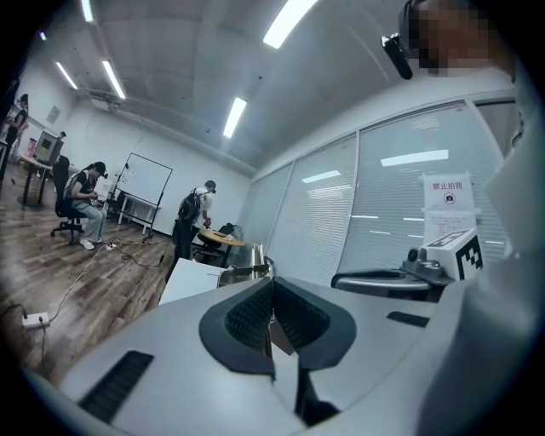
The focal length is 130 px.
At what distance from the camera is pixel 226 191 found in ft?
12.733

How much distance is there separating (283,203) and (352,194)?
3.512ft

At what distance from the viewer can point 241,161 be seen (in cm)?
364.8

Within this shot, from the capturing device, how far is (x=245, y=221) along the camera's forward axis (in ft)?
10.477

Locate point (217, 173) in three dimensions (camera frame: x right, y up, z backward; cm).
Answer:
(-168.1, 131.2, -376.7)

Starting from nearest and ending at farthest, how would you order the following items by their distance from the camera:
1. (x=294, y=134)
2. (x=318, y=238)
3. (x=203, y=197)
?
(x=318, y=238), (x=203, y=197), (x=294, y=134)

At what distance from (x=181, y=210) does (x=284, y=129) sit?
3161mm

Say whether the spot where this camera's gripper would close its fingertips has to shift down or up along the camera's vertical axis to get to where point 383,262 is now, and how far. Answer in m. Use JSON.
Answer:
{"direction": "down", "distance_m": 0.250}

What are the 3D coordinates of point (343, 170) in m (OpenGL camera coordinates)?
(0.728, 0.446, -1.157)

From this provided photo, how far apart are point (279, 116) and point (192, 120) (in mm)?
2346

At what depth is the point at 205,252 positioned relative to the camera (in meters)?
1.483

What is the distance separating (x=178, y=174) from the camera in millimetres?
3211

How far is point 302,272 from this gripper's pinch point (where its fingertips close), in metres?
1.208

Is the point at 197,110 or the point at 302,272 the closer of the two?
the point at 302,272

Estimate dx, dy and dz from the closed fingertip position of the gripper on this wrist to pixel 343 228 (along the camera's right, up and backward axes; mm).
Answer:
(584, -59, -858)

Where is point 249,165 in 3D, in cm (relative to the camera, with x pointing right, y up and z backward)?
(-67.3, 150.9, -375.0)

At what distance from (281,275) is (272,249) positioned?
1.336 feet

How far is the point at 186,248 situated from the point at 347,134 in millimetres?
2048

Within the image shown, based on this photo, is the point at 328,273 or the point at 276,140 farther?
the point at 276,140

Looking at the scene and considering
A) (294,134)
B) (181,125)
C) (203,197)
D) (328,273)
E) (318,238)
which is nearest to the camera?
(328,273)

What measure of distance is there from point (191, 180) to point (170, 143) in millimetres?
1399

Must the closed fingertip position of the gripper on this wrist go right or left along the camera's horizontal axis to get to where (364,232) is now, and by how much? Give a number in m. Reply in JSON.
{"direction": "right", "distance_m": 0.674}

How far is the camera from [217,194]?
3.760 m

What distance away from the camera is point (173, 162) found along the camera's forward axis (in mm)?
3126

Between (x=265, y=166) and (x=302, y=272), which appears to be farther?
(x=265, y=166)

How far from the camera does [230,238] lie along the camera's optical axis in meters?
2.404

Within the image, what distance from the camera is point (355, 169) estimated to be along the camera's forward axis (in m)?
1.023
